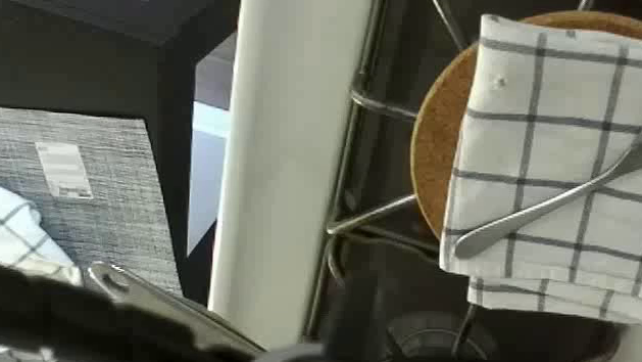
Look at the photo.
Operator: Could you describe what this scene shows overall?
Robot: This is a view from above of a stove top with metal grates, where a round cork mat holds a folded white cloth with a dark checked pattern and a metal utensil on top. To the left, past a pale strip along the stove's edge, there is a dark surface with a grey woven mat that has a white label, and part of another checked cloth.
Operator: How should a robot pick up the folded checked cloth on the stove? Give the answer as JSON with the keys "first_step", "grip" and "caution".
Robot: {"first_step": "lift the metal utensil off the cloth", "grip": "pinch the folded layers together gently", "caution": "avoid catching the cork mat or the stove grate"}
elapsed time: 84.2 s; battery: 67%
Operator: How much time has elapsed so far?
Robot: 84.2 seconds
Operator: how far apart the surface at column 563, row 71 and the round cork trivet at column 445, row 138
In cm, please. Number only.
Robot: 8.2
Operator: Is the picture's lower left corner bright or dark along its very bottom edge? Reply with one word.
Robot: Dark
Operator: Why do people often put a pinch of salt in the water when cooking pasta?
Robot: To season the pasta
